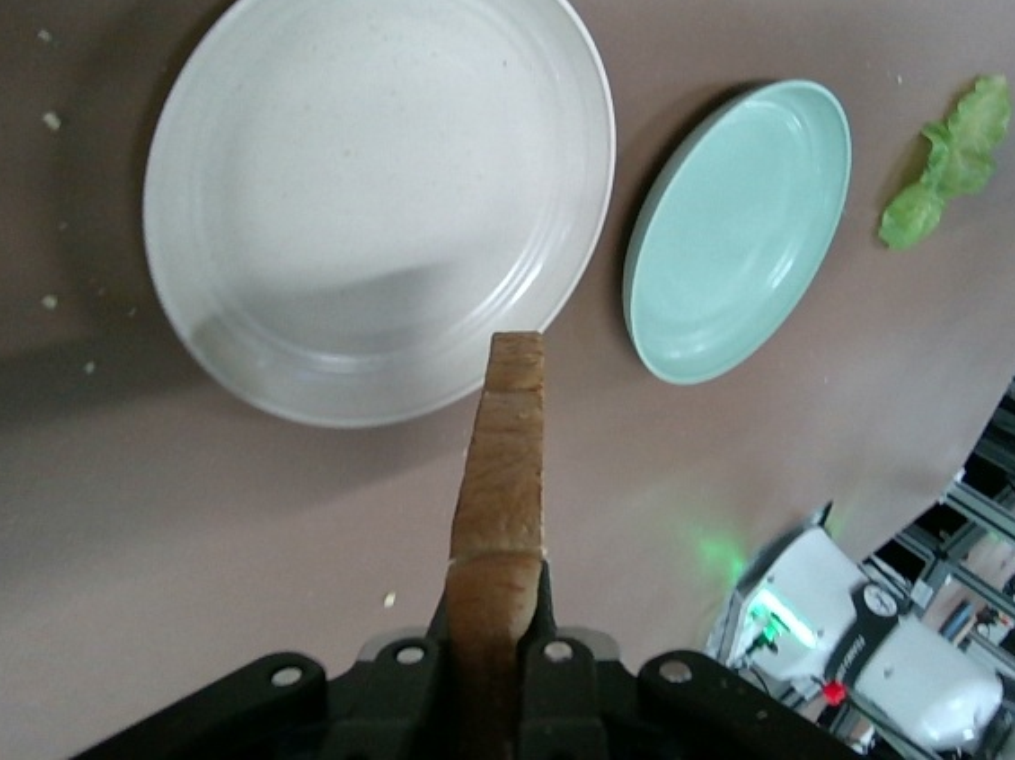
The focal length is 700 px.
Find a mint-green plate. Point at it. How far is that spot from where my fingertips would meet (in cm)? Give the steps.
Where the fingertips would meet: pixel (499, 599), depth ≈ 16.4 cm
Mint-green plate: pixel (739, 216), depth ≈ 46.2 cm
Forward = object depth - fingertip depth = 46.2 - 16.4 = 29.8 cm
Right of the fingertips ≈ 14.1 cm
Down from the fingertips ≈ -14.2 cm
Distance = sqrt(forward^2 + right^2 + down^2) = sqrt(29.8^2 + 14.1^2 + (-14.2)^2) = 35.9 cm
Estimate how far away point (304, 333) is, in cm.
28.8
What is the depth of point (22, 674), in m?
0.296
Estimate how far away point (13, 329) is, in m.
0.233
